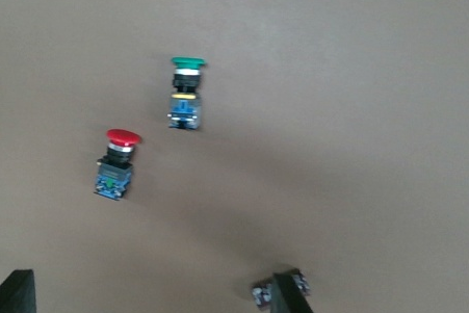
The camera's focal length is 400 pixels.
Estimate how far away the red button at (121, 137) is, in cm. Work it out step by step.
Actual span ≈ 3.9 cm
Edges: (106, 134), (139, 142)
Apparent span = sqrt((139 - 106)^2 + (142 - 134)^2) = 34 px
Distance = focal length * actual span / apparent span = 400 * 3.9 / 34 = 45.9 cm
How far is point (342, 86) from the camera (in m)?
0.442
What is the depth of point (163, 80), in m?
0.472
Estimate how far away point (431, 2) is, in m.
0.417
